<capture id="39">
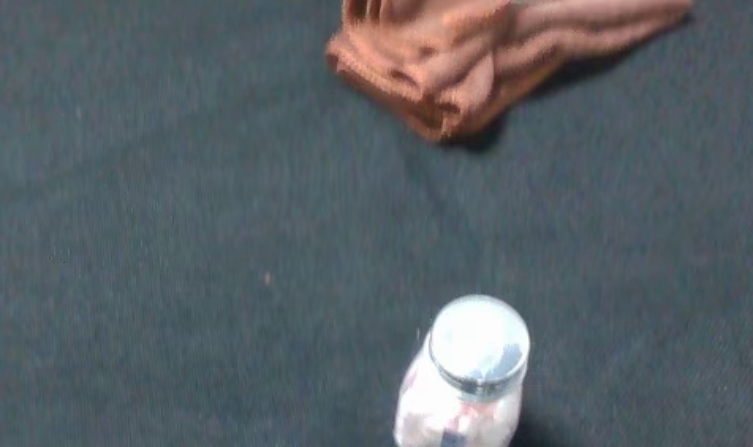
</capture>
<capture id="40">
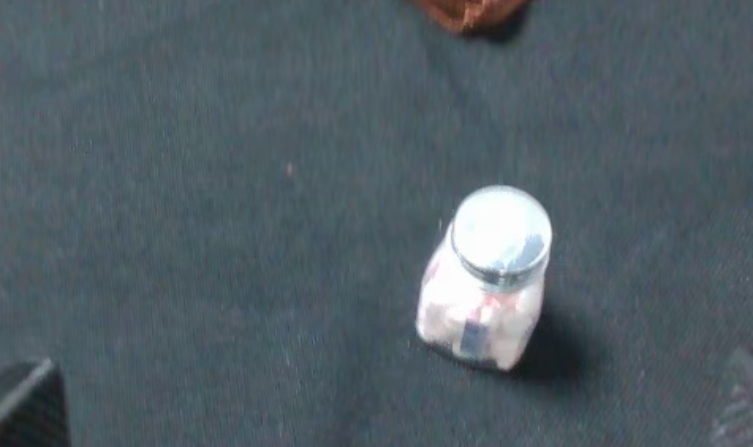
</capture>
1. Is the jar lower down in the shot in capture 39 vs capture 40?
yes
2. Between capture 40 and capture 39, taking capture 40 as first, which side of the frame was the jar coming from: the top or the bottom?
the top
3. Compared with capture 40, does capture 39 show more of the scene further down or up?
up
